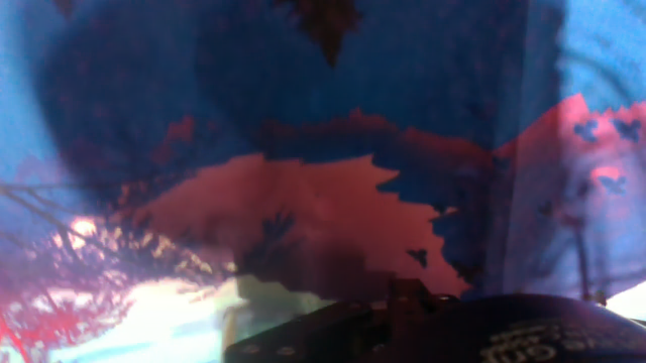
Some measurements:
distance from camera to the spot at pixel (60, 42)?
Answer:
6.2 in
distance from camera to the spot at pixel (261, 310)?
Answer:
8.6 in
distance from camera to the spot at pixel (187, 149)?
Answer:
7.0 in
